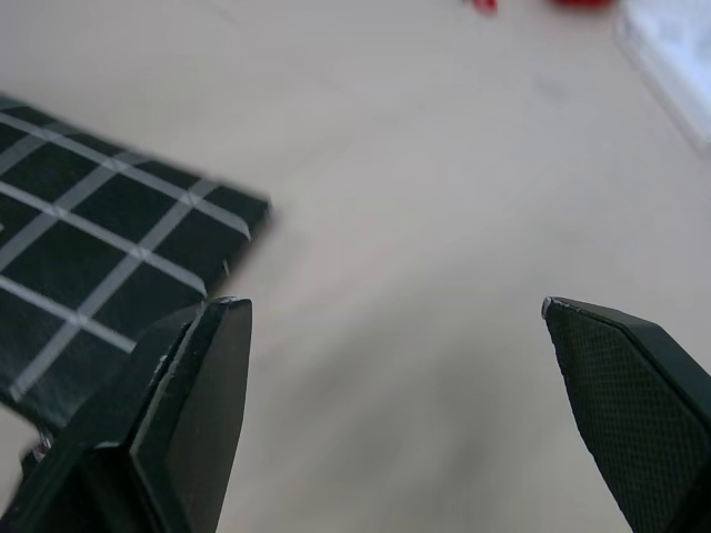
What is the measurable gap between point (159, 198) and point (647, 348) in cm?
20.6

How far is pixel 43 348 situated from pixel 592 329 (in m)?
0.18

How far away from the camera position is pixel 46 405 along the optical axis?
155mm

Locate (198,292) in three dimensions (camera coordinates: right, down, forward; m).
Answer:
(-0.065, 0.011, 0.188)

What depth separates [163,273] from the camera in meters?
0.19

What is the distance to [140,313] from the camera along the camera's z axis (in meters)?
0.18

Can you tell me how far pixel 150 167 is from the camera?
223 mm

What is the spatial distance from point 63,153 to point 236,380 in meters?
0.20

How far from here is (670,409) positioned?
0.06m

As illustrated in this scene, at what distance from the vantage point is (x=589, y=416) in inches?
3.31

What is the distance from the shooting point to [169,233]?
0.665 ft

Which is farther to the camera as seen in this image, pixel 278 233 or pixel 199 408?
pixel 278 233

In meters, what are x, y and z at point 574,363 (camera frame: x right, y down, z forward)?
(0.047, 0.020, 0.091)

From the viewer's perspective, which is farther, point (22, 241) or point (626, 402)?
point (22, 241)

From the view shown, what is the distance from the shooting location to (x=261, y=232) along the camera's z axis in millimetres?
219

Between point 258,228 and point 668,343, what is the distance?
17.7 centimetres

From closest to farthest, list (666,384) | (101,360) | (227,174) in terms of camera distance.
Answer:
(666,384), (101,360), (227,174)

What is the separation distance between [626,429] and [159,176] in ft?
0.72

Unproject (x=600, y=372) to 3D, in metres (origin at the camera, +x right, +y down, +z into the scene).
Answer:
(0.046, 0.020, 0.080)

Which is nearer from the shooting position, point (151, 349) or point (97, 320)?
point (151, 349)

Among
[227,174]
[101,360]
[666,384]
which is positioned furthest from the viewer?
[227,174]

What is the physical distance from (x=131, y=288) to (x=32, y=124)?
0.12 m

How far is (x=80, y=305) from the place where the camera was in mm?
178
